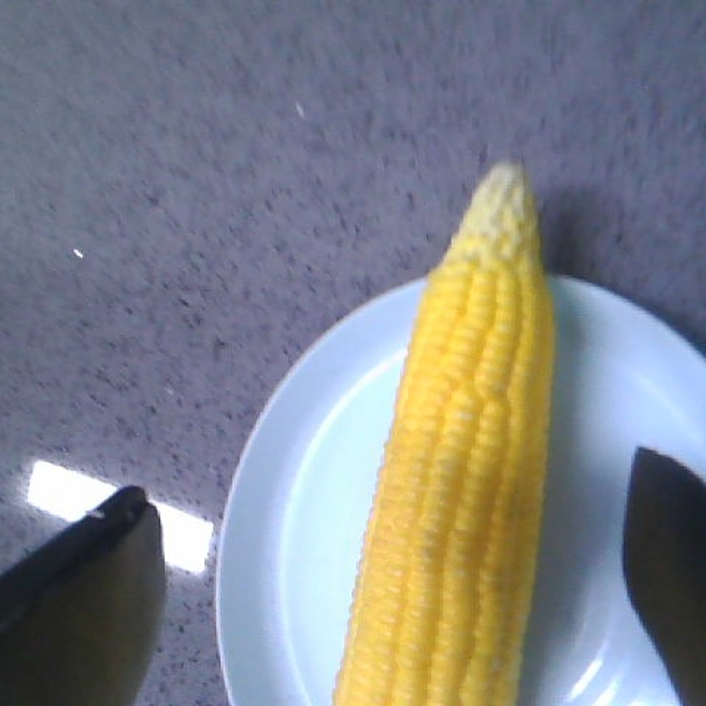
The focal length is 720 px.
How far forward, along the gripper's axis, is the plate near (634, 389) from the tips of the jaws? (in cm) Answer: 9.3 centimeters
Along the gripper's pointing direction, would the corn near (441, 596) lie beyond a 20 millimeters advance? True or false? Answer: true
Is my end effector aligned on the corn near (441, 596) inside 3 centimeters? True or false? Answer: false
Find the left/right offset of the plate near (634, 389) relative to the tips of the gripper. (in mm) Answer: 68 millimeters right
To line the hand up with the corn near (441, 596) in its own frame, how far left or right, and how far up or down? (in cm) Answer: 1.1 centimeters right; 5.5 centimeters down
